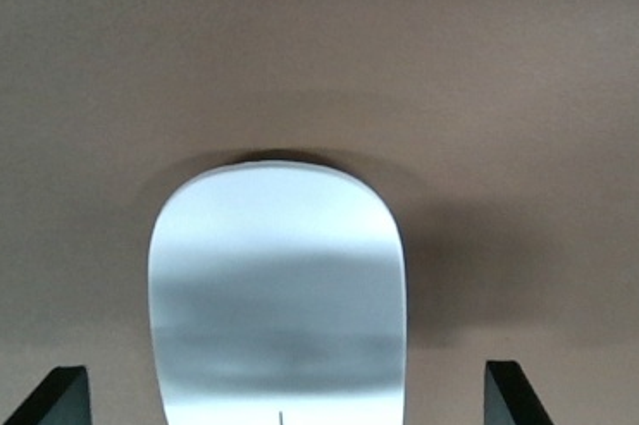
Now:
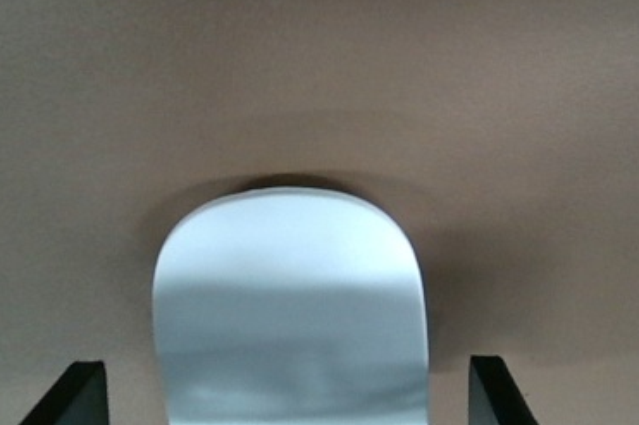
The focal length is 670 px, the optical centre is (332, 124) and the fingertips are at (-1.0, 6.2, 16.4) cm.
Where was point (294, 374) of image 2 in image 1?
[278, 342]
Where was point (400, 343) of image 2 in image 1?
[380, 315]
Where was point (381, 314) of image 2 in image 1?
[364, 287]
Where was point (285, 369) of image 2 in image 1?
[269, 337]
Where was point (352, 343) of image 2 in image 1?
[334, 314]
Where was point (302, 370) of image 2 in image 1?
[286, 339]
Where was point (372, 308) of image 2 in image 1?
[356, 282]
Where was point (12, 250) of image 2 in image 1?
[17, 211]
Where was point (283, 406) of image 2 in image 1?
[267, 372]
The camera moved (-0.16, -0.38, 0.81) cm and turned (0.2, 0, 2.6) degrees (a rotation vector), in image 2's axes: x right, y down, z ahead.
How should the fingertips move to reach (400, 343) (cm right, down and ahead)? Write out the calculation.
Match in image 1: (380, 315)
Lens distortion: small
Without the rotation = (380, 315) rotated by (-0.2, 0, -2.6) degrees = (389, 315)
Shift in y = 315 - 343 = -28 px
Pixels from centre = 315 - 124 = 191 px
Depth = (focal length × move down - pixels from centre × move ahead) / shift = (670 × (-0.38) - 191 × 0.81) / (-28) = (-254.6 - 154.71) / (-28) = -409.31 / (-28) = 14.6 cm
Right of the camera = (x - centre x) × depth / focal length = (400 - 332) × 14.6 / 670 = 1.5 cm
Down from the camera = (y - centre y) × depth / focal length = (343 - 124) × 14.6 / 670 = 4.8 cm
Offset = (right, down, depth) - fingertips = (1.5, 4.8, 14.6) - (-1.0, 6.2, 16.4) = (2.5, -1.4, -1.8) cm
Between the fingers? maybe
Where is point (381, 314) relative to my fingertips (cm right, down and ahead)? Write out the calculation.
Match in image 1: (364, 287)
Lens distortion: small
Without the rotation = (364, 287) rotated by (-0.2, 0, -2.6) degrees = (371, 288)
Shift in y = 288 - 314 = -26 px
Pixels from centre = 288 - 124 = 164 px
Depth = (focal length × move down - pixels from centre × move ahead) / shift = (670 × (-0.38) - 164 × 0.81) / (-26) = (-254.6 - 132.84) / (-26) = -387.44 / (-26) = 14.9 cm
Right of the camera = (x - centre x) × depth / focal length = (381 - 332) × 14.9 / 670 = 1.1 cm
Down from the camera = (y - centre y) × depth / focal length = (314 - 124) × 14.9 / 670 = 4.2 cm
Offset = (right, down, depth) - fingertips = (1.1, 4.2, 14.9) - (-1.0, 6.2, 16.4) = (2.1, -2.0, -1.5) cm
Between the fingers? no
